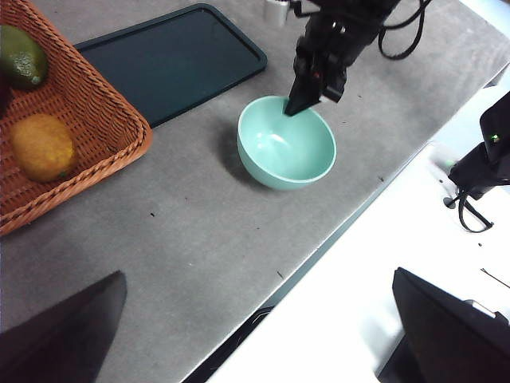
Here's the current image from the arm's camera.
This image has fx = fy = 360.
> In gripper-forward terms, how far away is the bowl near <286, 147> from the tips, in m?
0.364
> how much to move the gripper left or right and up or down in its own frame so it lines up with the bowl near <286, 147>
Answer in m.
0.033 right and 0.041 down
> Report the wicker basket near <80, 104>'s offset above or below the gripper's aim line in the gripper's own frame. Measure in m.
0.018 up
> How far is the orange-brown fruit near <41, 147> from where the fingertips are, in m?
0.321
